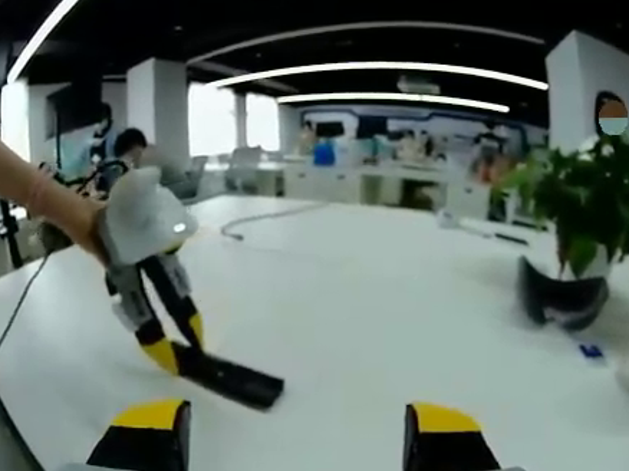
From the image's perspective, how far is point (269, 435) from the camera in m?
0.214

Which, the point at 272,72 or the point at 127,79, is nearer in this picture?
the point at 127,79

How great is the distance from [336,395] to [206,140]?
206.38 inches

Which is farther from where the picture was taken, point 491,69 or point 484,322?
point 491,69

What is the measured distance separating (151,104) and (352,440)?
13.831 ft

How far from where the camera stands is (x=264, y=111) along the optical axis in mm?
5248

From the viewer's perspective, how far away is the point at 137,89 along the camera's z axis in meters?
3.285

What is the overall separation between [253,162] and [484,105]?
4358 mm

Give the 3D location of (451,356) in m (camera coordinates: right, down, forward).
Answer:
(0.166, 0.141, 0.315)

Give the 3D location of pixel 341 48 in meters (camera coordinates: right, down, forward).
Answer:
(0.449, -2.869, 3.998)

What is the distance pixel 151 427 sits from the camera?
0.072 m

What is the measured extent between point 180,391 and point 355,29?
423.8 cm

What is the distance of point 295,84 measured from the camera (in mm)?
5334

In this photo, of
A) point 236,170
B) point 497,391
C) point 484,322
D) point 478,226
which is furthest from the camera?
point 236,170

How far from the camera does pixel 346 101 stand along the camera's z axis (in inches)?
206.86

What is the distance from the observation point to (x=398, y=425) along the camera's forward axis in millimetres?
225

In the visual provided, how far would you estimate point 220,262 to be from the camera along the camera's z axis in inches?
23.10

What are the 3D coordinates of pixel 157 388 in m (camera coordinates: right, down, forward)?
(-0.159, 0.155, 0.251)

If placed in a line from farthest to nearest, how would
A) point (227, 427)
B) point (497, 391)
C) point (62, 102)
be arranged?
point (62, 102)
point (497, 391)
point (227, 427)

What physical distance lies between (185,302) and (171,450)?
0.834 ft

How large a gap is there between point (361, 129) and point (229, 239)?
5.100m

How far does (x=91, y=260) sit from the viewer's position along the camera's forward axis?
22.78 inches

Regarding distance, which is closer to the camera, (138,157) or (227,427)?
(227,427)
